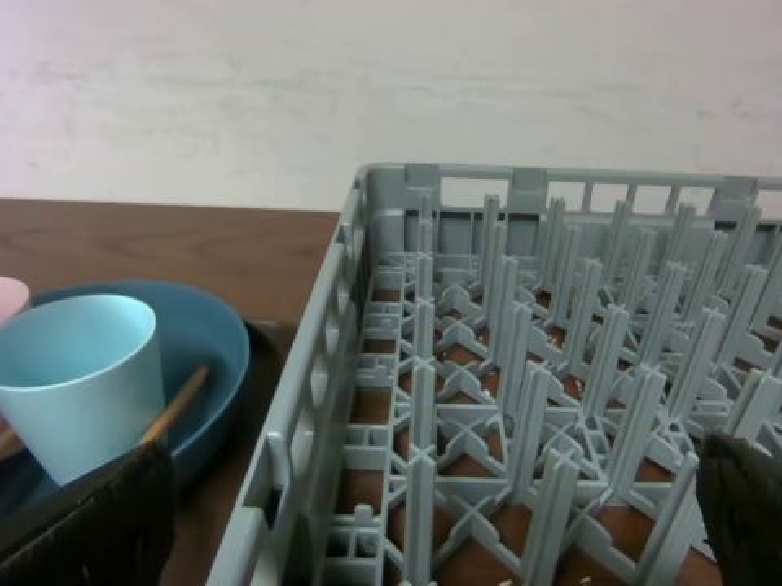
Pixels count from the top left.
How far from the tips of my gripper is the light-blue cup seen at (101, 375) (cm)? 19.8
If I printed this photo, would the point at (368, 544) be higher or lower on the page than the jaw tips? lower
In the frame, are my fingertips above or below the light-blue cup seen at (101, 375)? below
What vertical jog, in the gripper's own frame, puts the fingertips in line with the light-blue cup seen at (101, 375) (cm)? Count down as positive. 5.9
